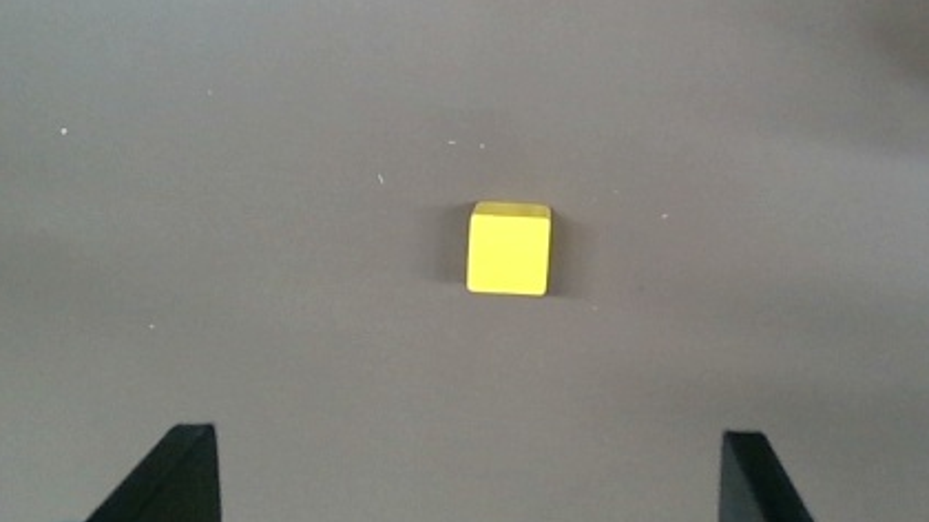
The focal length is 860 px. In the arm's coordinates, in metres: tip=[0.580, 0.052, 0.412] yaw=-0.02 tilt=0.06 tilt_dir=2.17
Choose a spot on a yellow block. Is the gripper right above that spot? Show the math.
Yellow block: pixel (507, 231)
Going straight down, the gripper lands at: (532, 186)
Error right in the picture ≈ -0.015 m
Error up in the picture ≈ -0.021 m
Picture right, in the arm's axes = (cos(yaw), sin(yaw)) = (cos(-0.02), sin(-0.02)) = (1.000, -0.020)
Picture up, in the arm's axes = (-sin(yaw), cos(yaw)) = (0.020, 1.000)
Move = error right * picture right + error up * picture up = -0.015 * (1.000, -0.020) + (-0.021) * (0.020, 1.000) = (-0.015, -0.021) m
Target = tip + move = (0.580, 0.052) + (-0.015, -0.021) = (0.565, 0.031) m
Distance to move = sqrt((-0.015)^2 + (-0.021)^2) = 0.026 m
Lined up (within 0.02 m)? 0.026 >= 0.02, so no
